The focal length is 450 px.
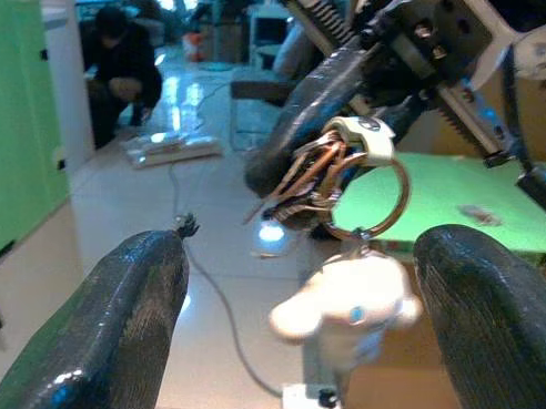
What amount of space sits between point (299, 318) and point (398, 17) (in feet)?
0.349

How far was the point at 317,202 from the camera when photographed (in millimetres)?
133

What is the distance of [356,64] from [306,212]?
0.058 metres

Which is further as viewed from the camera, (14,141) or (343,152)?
(14,141)

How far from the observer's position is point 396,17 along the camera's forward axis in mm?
155

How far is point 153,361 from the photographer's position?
3.08 inches

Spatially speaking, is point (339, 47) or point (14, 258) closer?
point (339, 47)

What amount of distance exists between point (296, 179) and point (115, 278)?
72mm

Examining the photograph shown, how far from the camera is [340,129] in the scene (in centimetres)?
13.2

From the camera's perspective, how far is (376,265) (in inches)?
5.75

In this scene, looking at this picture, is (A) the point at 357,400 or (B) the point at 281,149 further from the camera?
(A) the point at 357,400

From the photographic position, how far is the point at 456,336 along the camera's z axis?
0.082 meters

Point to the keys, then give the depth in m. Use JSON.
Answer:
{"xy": [307, 177], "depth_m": 0.130}

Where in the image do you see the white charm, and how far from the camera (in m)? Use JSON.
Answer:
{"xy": [347, 309], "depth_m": 0.138}

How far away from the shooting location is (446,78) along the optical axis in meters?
0.160

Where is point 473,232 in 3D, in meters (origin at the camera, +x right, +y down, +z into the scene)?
(0.041, 0.006, 0.093)

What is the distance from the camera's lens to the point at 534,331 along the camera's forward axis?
0.207ft

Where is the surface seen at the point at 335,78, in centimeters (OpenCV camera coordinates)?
(2.1, -4.2, 15.1)
